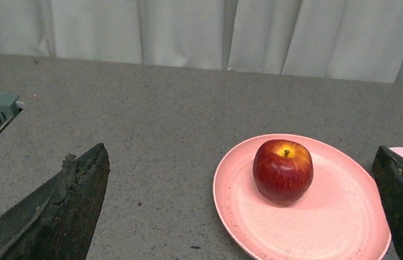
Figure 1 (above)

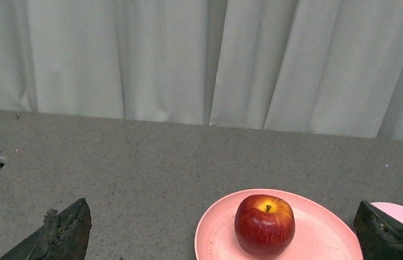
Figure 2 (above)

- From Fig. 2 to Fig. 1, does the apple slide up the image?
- Yes.
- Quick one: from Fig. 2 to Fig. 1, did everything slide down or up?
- Up.
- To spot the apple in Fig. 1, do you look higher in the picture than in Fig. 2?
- Yes.
